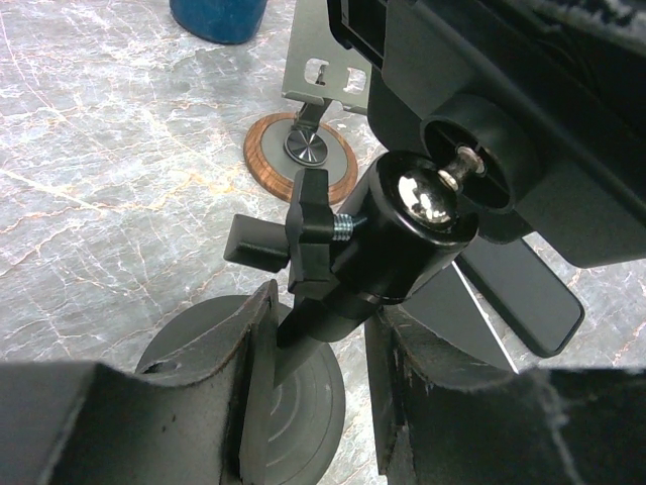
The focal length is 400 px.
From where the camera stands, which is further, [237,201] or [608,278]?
[608,278]

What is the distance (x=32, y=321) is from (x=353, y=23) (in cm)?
20.3

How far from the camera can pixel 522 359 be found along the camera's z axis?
0.968 feet

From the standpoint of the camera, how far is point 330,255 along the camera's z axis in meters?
0.10

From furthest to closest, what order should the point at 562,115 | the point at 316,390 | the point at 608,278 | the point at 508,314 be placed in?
the point at 608,278 → the point at 508,314 → the point at 316,390 → the point at 562,115

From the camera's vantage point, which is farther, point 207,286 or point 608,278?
point 608,278

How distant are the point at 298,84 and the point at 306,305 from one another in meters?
0.18

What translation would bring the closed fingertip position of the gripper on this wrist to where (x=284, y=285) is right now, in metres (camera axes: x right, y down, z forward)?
(-0.027, 0.008, 0.107)

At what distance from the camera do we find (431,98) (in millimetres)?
105

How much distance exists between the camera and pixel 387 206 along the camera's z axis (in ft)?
0.29

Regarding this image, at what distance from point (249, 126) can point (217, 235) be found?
0.11 m

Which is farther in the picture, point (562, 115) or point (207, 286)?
point (207, 286)

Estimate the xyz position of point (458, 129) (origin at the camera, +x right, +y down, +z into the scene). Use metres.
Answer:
(0.031, -0.027, 0.095)

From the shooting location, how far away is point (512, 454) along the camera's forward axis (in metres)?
0.04

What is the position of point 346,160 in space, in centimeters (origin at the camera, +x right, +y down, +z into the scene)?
(1.5, -6.9, 32.6)

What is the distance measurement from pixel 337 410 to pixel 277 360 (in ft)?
0.31

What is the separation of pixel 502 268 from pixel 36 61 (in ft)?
1.25

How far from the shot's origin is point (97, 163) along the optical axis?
25.3 centimetres

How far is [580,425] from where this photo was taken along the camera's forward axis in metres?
0.03

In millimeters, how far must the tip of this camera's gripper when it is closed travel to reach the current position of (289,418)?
92

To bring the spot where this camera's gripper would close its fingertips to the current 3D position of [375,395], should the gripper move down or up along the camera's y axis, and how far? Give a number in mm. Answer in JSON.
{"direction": "down", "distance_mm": 25}

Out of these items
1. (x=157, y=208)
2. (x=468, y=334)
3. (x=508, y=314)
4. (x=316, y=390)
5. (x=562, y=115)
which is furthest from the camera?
(x=508, y=314)

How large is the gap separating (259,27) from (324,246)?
14.76 inches

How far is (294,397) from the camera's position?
0.21 metres

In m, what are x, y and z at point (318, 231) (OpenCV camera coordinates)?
(-0.002, -0.003, 0.091)

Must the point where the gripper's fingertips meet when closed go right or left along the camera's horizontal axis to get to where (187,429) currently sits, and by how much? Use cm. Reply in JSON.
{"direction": "left", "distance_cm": 1.8}

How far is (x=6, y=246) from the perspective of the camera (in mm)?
209
